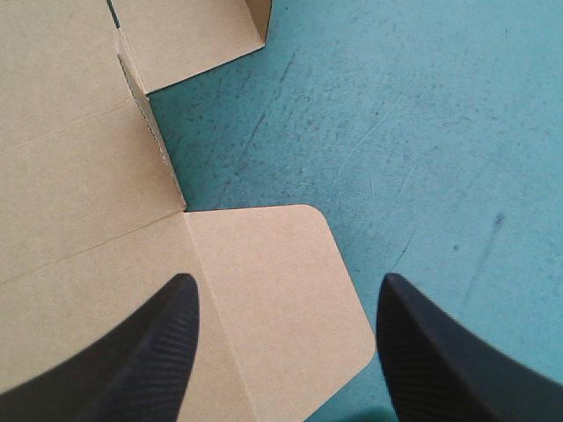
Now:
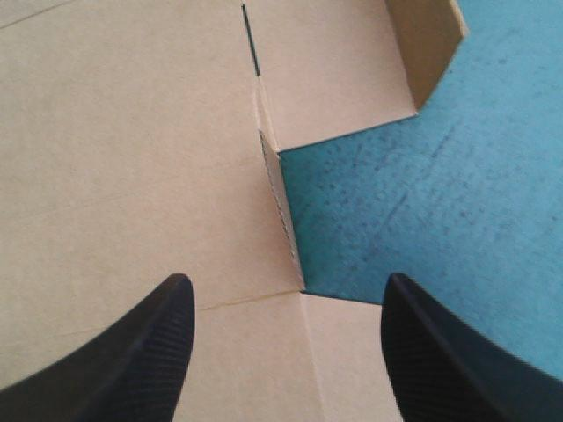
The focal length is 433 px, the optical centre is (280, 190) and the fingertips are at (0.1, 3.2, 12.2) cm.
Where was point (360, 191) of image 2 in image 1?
[225, 117]
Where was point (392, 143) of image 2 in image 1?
[247, 73]
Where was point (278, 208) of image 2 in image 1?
[155, 142]
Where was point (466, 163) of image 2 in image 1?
[307, 82]
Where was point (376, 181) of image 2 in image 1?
[238, 107]
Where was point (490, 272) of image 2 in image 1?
[335, 163]
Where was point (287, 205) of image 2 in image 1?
[162, 140]
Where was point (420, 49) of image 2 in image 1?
out of view
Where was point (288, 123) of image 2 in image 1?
[153, 67]
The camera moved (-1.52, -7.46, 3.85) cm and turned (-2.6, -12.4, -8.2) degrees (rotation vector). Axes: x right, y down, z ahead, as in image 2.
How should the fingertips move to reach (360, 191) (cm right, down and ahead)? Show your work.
Same point in image 1: (225, 117)
Lens distortion: small
Corrected for the turn = (225, 117) rotated by (2.6, 12.4, 8.2) degrees = (331, 96)
Shift in y = 96 - 191 = -95 px
Pixels from centre = 96 - 190 = -94 px
Depth = (focal length * move down - pixels from centre * move ahead) / shift = (433 * (-7.46) - (-94) * 3.85) / (-95) = (-3230.18 - (-361.9)) / (-95) = -2868.28 / (-95) = 30.2 cm
Right of the camera = (x - centre x) * depth / focal length = (360 - 280) * 30.2 / 433 = 5.6 cm
Down from the camera = (y - centre y) * depth / focal length = (191 - 190) * 30.2 / 433 = 0.1 cm
From the fingertips = (right, down, depth) - fingertips = (5.6, 0.1, 30.2) - (0.1, 3.2, 12.2) = (5.5, -3.1, 18.0) cm
Is that point where the fingertips would close? no
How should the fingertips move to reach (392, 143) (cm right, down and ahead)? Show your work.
Same point in image 1: (247, 73)
Lens distortion: small
Corrected for the turn = (247, 73) rotated by (2.6, 12.4, 8.2) degrees = (360, 53)
Shift in y = 53 - 143 = -90 px
Pixels from centre = 53 - 190 = -137 px
Depth = (focal length * move down - pixels from centre * move ahead) / shift = (433 * (-7.46) - (-137) * 3.85) / (-90) = (-3230.18 - (-527.45)) / (-90) = -2702.73 / (-90) = 30.0 cm
Right of the camera = (x - centre x) * depth / focal length = (392 - 280) * 30.0 / 433 = 7.8 cm
Down from the camera = (y - centre y) * depth / focal length = (143 - 190) * 30.0 / 433 = -3.3 cm
From the fingertips = (right, down, depth) - fingertips = (7.8, -3.3, 30.0) - (0.1, 3.2, 12.2) = (7.7, -6.5, 17.8) cm
Is that point where the fingertips would close? no
